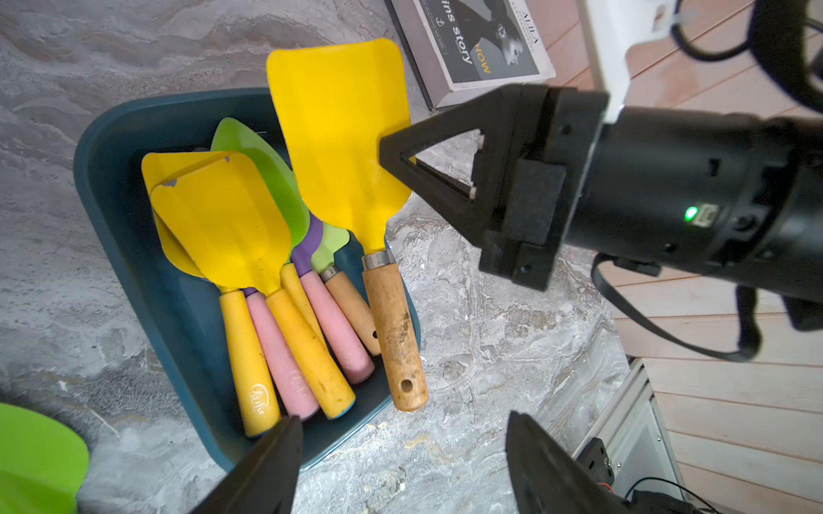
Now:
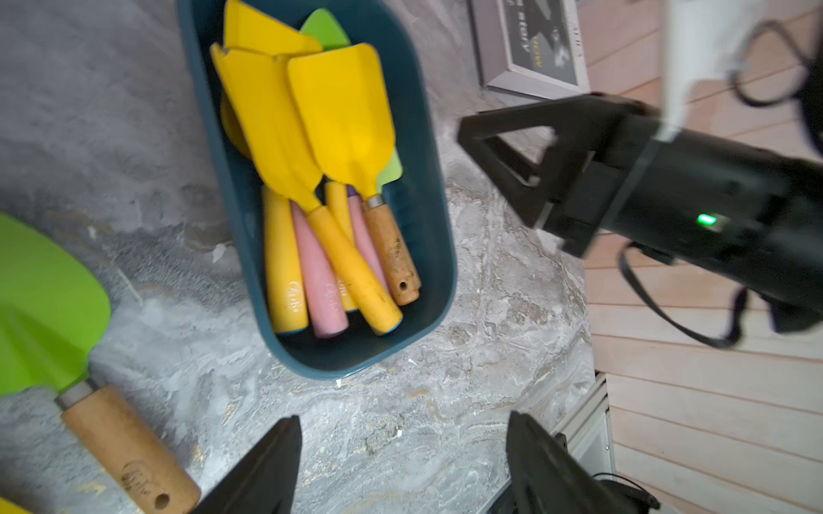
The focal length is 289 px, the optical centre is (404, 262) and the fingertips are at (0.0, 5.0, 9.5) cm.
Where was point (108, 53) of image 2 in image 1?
[49, 223]
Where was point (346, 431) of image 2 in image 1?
[344, 500]
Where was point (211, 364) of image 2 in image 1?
[194, 471]
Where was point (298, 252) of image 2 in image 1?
[261, 345]
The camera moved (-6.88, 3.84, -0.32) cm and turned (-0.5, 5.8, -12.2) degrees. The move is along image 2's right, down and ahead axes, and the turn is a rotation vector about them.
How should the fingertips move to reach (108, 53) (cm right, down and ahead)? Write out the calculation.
Same point in image 1: (49, 223)
Lens distortion: small
With the camera's turn undone = (49, 223) rotated by (0.5, -5.8, 12.2) degrees = (-16, 126)
Disparity in x = -16 - 108 = -124 px
Pixels from centre = -16 - 404 = -420 px
Depth = (focal length * move right - pixels from centre * move ahead) / disparity = (289 * (-6.88) - (-420) * (-0.32)) / (-124) = (-1988.32 - 134.4) / (-124) = -2122.72 / (-124) = 17.1 cm
Right of the camera ~ -17.6 cm
Down from the camera ~ -11.7 cm
Offset = (right, down, depth) - fingertips = (-17.6, -11.7, 17.1) - (0.0, 5.0, 9.5) = (-17.6, -16.7, 7.6) cm
Between the fingers? no
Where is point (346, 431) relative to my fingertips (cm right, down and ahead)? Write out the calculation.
Same point in image 1: (344, 500)
Lens distortion: small
With the camera's turn undone = (344, 500) rotated by (0.5, -5.8, 12.2) degrees = (263, 483)
Disparity in x = 263 - 346 = -83 px
Pixels from centre = 263 - 404 = -141 px
Depth = (focal length * move right - pixels from centre * move ahead) / disparity = (289 * (-6.88) - (-141) * (-0.32)) / (-83) = (-1988.32 - 45.12) / (-83) = -2033.44 / (-83) = 24.5 cm
Right of the camera ~ -4.9 cm
Down from the camera ~ 13.4 cm
Offset = (right, down, depth) - fingertips = (-4.9, 13.4, 24.5) - (0.0, 5.0, 9.5) = (-4.9, 8.4, 15.0) cm
Between the fingers? no
